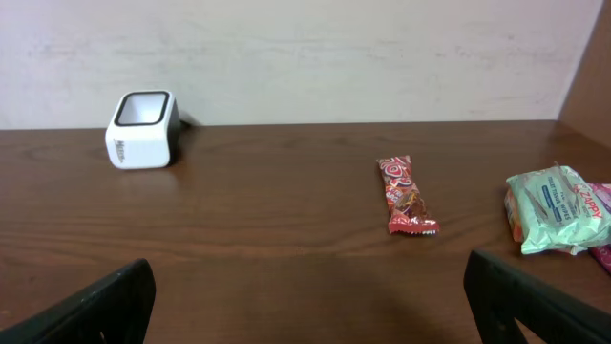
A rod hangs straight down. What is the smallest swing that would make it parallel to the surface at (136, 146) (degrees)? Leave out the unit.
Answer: 2
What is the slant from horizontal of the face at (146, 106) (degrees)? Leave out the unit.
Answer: 21
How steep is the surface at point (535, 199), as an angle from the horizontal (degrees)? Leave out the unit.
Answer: 30
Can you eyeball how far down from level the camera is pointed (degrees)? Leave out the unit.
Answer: 32
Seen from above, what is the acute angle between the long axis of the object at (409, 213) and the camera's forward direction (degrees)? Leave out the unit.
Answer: 1
